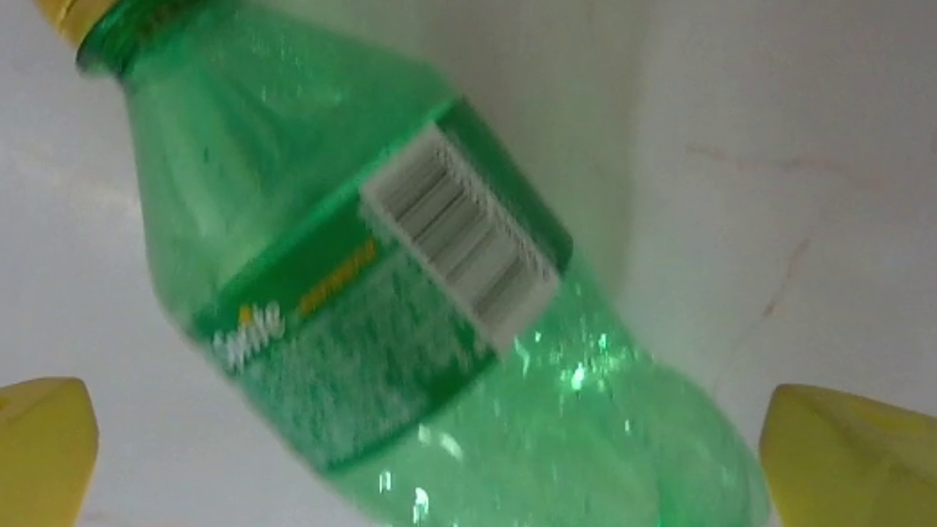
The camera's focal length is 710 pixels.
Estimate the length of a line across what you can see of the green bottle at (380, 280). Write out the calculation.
Actual span ≈ 5.4 cm
Opposite edges: (244, 392), (517, 170)
Apparent span = √((517 - 244)² + (392 - 170)²) = 352 px
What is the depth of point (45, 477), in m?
0.084
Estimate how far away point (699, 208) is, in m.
0.153
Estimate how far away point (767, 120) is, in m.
0.148
